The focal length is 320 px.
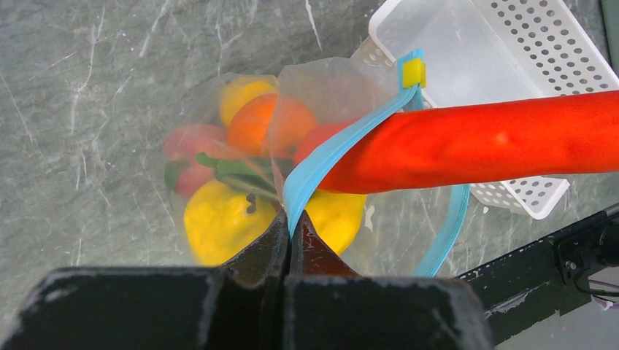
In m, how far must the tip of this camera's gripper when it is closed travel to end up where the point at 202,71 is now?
0.255

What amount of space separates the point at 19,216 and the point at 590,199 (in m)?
0.744

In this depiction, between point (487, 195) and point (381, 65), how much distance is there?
217mm

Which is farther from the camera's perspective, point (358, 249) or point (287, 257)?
point (358, 249)

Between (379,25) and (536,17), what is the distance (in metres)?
0.231

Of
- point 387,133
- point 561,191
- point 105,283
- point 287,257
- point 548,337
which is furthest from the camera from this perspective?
point 548,337

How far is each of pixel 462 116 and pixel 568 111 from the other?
1.23 inches

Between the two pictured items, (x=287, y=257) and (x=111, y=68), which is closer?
(x=287, y=257)

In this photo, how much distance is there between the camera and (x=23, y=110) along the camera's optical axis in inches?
11.79

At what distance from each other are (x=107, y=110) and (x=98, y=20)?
9.1cm

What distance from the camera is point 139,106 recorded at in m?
0.325

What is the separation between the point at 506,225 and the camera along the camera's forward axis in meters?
0.447

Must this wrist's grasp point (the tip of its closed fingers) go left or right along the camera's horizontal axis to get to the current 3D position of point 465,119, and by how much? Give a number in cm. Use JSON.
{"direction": "right", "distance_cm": 6.4}

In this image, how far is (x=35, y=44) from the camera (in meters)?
0.301

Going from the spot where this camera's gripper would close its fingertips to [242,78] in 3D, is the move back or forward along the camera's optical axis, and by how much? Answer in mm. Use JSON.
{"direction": "forward", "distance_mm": 195}

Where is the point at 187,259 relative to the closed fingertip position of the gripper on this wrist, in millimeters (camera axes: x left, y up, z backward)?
(124, -71, -190)

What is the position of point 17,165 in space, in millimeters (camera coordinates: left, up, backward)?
(279, 11, -299)

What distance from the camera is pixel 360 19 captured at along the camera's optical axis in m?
0.383

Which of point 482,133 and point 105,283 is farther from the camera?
point 482,133

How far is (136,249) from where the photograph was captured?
327mm

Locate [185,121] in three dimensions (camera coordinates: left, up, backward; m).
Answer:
(0.131, 0.059, -0.334)

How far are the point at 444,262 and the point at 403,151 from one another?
0.353 m

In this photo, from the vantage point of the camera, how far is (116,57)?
12.53 inches

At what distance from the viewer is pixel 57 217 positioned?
1.011 ft

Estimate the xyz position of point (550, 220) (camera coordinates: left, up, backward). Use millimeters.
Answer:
(-363, -65, -467)

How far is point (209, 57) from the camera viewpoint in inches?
13.41

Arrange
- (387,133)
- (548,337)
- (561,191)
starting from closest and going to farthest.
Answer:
(387,133)
(561,191)
(548,337)
